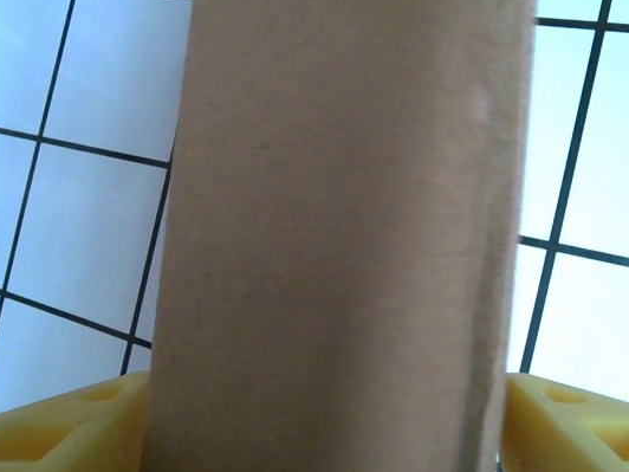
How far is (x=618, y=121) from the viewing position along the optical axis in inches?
7.64

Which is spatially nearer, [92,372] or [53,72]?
[92,372]

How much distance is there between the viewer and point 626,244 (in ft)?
0.628

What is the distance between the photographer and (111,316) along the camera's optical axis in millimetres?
270

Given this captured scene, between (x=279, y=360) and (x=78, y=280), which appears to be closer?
(x=279, y=360)

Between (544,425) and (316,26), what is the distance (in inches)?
2.93

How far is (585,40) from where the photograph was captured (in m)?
0.200

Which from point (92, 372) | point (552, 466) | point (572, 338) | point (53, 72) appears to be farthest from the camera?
point (53, 72)

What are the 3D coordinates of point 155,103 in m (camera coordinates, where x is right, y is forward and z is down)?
(-0.092, 0.269, -0.076)

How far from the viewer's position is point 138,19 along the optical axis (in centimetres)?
27.6

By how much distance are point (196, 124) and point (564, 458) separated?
0.253 ft

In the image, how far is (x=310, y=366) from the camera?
0.073 metres

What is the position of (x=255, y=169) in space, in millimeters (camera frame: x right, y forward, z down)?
(-9, 75, -11)

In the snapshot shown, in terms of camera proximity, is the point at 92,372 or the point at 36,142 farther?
the point at 36,142

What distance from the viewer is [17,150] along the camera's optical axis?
0.982 ft

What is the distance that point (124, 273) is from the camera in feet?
0.883

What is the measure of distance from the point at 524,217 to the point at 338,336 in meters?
0.160

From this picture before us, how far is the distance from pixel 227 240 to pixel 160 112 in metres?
0.218

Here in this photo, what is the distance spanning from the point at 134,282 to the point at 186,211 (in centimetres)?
20.9

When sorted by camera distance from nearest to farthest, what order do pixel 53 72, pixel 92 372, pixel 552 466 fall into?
pixel 552 466, pixel 92 372, pixel 53 72

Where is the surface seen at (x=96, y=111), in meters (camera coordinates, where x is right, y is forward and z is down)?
(-0.132, 0.282, -0.075)

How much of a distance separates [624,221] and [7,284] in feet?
1.119

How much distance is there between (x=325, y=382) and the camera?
7.2cm
